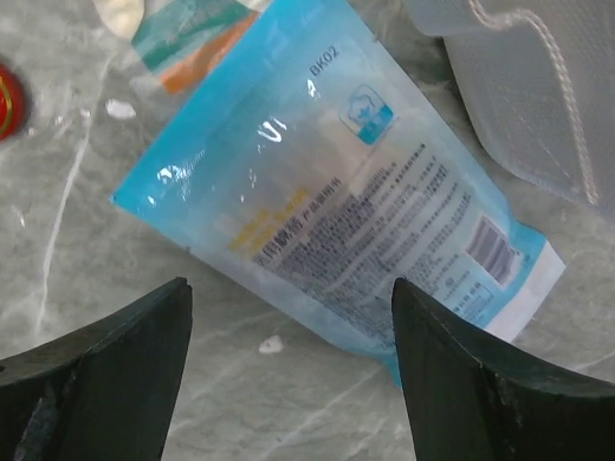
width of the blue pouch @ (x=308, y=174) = 93 millimetres
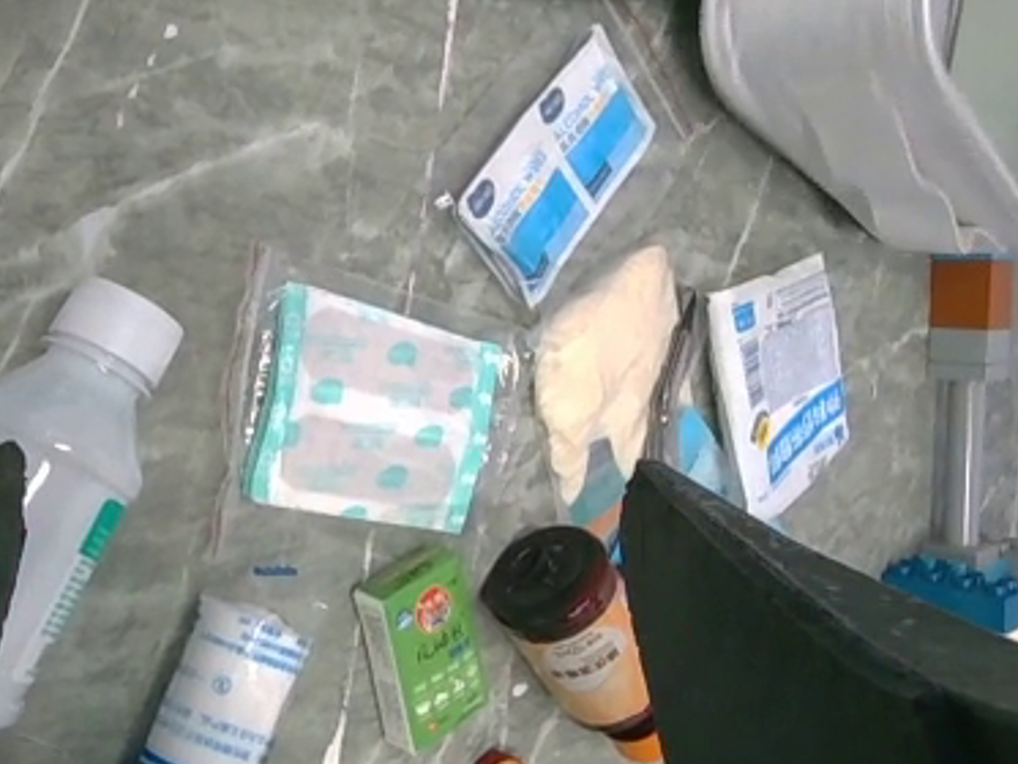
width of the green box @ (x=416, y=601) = 38 millimetres
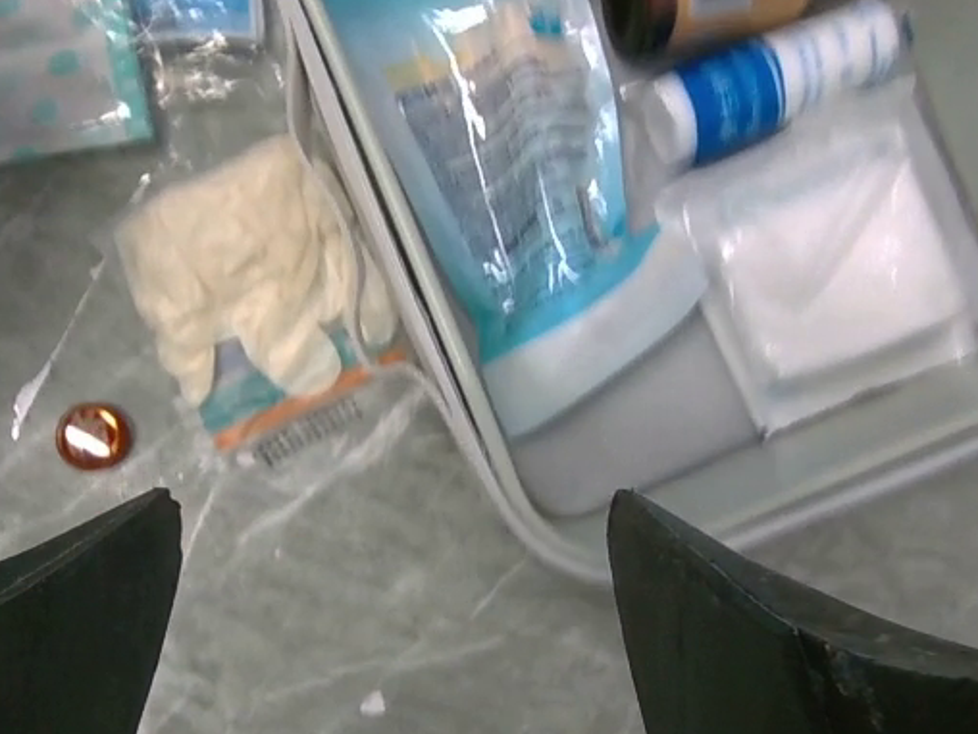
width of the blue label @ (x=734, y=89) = 31 millimetres
